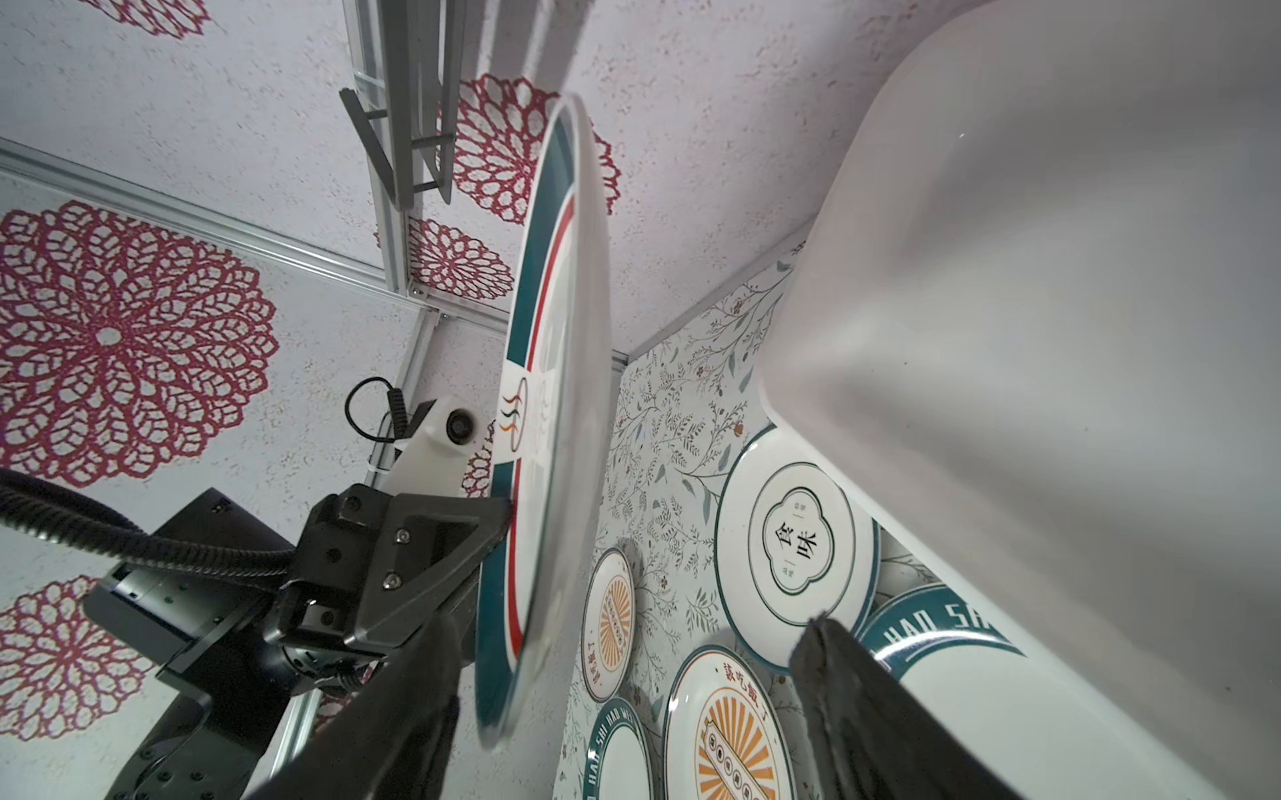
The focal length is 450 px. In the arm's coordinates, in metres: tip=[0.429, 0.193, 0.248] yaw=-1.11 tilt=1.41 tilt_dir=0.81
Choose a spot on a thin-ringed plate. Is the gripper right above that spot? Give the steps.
Thin-ringed plate: pixel (798, 543)
Going straight down, the gripper lands at: (1080, 712)
Error right in the image: about -0.161 m
Error up in the image: about 0.130 m
Image right, in the arm's axes = (cos(yaw), sin(yaw)) = (cos(-1.11), sin(-1.11)) = (0.445, -0.896)
Image up, in the arm's axes = (-sin(yaw), cos(yaw)) = (0.896, 0.445)
Move = error right * image right + error up * image up = -0.161 * (0.445, -0.896) + 0.130 * (0.896, 0.445) = (0.045, 0.202) m
Target = tip + move = (0.429, 0.193) + (0.045, 0.202) = (0.474, 0.395) m
Distance to move = sqrt(0.045^2 + 0.202^2) = 0.207 m
Lined up (within 0.02 m)? 0.207 >= 0.02, so no
